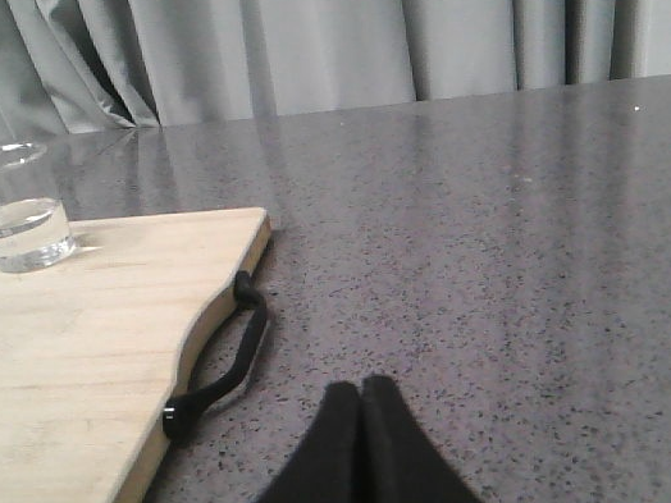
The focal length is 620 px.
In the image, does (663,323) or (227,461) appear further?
(663,323)

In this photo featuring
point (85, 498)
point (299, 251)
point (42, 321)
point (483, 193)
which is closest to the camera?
point (85, 498)

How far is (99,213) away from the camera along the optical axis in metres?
0.487

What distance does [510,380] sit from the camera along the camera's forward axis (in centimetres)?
24.3

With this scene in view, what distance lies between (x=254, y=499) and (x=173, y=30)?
597mm

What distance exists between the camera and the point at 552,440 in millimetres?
211

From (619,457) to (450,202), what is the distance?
0.779 ft

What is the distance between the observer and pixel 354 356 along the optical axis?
10.66 inches

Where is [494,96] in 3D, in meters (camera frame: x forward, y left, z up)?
(0.663, -0.170, 0.165)

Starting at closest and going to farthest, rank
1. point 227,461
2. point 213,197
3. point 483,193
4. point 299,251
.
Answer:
point 227,461
point 299,251
point 483,193
point 213,197

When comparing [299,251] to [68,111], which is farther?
[68,111]

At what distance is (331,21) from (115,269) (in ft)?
1.377

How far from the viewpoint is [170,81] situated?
70.6cm

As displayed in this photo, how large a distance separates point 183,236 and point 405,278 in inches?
5.29

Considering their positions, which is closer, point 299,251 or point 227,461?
point 227,461

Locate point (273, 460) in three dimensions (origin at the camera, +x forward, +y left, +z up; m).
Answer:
(0.219, 0.021, -0.072)

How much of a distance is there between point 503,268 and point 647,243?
3.08 inches

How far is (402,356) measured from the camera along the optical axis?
26.6 centimetres

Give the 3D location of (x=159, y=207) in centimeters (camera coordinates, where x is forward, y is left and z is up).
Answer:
(48.2, 13.3, 3.3)

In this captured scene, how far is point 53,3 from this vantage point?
0.657 metres

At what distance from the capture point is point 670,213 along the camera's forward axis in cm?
35.7

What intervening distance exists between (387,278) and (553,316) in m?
0.090

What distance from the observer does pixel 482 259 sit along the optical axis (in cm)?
33.8
